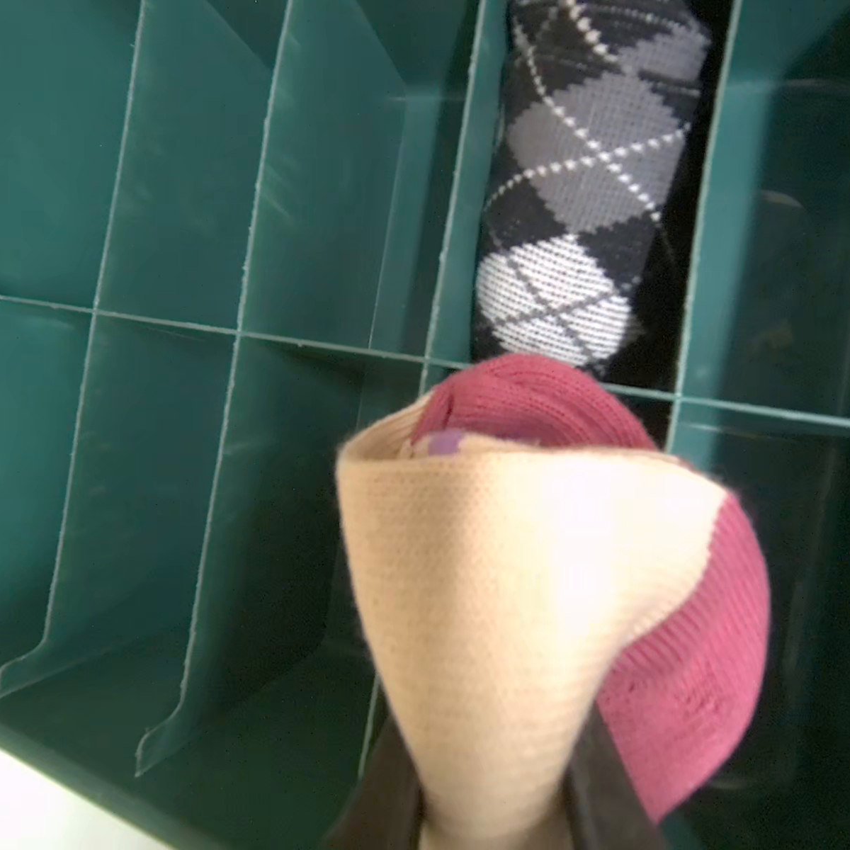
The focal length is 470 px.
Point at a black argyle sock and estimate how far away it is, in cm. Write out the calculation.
Position in the image: (590, 206)
Endpoints: (491, 168), (671, 191)
Size in pixels = sqrt((671 - 491)**2 + (191 - 168)**2) = 181 px
True size ~ 4.6 cm
Depth = focal length * true size / size in pixels = 470 * 4.6 / 181 = 11.9 cm
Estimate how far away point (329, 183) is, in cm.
15.9
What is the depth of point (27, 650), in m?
0.170
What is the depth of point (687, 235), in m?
0.115
